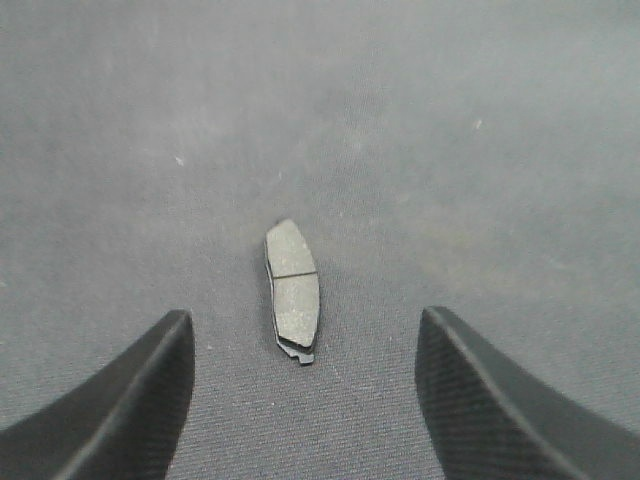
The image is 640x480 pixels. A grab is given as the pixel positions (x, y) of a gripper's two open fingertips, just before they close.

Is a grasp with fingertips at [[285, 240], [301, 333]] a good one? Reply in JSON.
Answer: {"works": false, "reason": "too_narrow"}

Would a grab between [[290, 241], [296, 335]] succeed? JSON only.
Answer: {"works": false, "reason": "too_narrow"}

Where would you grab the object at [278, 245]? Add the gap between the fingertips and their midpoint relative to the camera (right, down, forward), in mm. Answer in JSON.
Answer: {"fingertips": [[255, 291], [330, 281]], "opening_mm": 57, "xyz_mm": [-12, 50, 365]}

